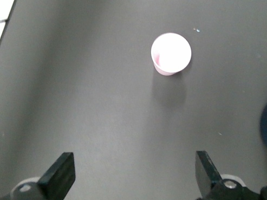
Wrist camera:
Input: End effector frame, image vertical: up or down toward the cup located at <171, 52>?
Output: up
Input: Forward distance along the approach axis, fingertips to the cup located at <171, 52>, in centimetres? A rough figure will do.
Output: 28
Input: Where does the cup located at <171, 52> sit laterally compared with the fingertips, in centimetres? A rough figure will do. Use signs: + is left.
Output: -6
